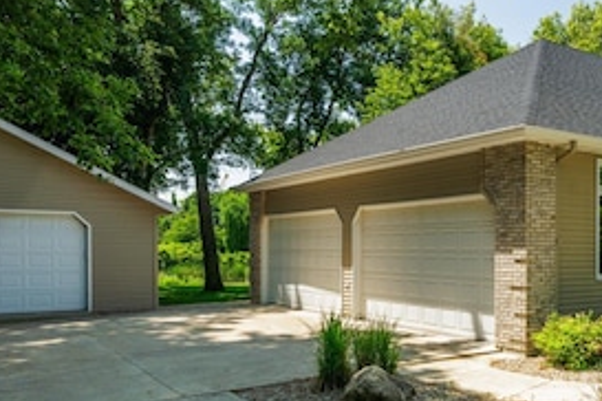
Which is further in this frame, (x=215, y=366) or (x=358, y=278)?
(x=358, y=278)

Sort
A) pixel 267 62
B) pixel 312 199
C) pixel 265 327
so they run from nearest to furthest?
pixel 265 327
pixel 312 199
pixel 267 62

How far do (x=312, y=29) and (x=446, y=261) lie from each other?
1774 centimetres

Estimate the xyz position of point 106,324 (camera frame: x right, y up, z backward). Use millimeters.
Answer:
(-3953, -2728, -13912)

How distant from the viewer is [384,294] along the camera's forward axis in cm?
1241

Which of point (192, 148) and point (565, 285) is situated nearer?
point (565, 285)

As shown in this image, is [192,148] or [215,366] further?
[192,148]

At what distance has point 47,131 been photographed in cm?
847

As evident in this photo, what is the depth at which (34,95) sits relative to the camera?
8.48m

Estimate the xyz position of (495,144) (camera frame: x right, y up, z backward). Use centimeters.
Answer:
(298, 86, -893)

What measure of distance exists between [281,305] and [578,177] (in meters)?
9.58

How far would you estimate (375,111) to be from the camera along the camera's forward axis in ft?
88.3

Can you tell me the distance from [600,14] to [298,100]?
1405 centimetres

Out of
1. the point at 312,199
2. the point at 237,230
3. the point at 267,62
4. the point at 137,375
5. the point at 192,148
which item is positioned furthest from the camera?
the point at 237,230

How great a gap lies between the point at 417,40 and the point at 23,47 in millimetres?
21472

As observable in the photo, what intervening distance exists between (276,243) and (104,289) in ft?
14.2

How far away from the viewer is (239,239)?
35393mm

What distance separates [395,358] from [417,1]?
72.6 feet

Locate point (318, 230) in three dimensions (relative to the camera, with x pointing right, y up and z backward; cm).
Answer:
(54, -77, -1505)

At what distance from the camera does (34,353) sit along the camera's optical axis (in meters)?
10.4

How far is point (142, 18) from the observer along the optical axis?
2061 cm

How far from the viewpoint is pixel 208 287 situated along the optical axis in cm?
2338

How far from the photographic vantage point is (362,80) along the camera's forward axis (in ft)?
93.9
